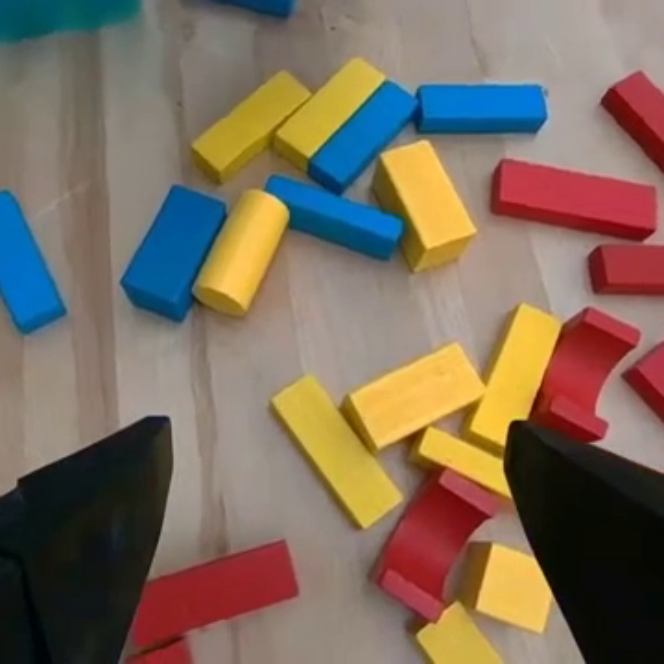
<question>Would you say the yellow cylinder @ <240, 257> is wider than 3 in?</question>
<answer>No</answer>
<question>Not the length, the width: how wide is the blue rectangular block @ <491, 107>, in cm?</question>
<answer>2.8 cm</answer>
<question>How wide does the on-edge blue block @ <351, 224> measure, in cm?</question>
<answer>2.4 cm</answer>
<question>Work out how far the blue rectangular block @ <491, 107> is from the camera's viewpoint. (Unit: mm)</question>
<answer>351 mm</answer>
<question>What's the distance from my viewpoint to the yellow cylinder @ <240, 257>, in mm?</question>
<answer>300 mm</answer>
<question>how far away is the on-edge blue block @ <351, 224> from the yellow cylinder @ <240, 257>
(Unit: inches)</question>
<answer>2.4 in</answer>
